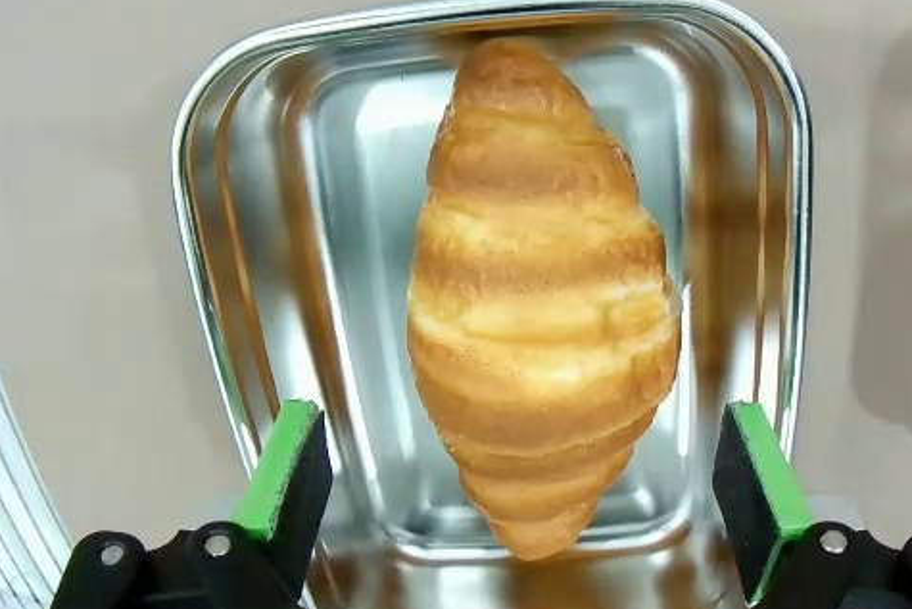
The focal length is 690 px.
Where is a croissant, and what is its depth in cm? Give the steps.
Pixel: (542, 304)
Endpoints: (408, 301), (676, 301)
Size in the image = 676 - 408 = 268 px
Physical size ~ 6.3 cm
Distance = focal length * physical size / size in the image = 690 * 6.3 / 268 = 16.2 cm
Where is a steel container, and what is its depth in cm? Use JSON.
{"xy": [223, 246], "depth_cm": 14.5}
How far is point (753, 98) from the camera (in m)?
0.142
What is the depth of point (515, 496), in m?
0.173
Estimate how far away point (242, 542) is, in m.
0.089
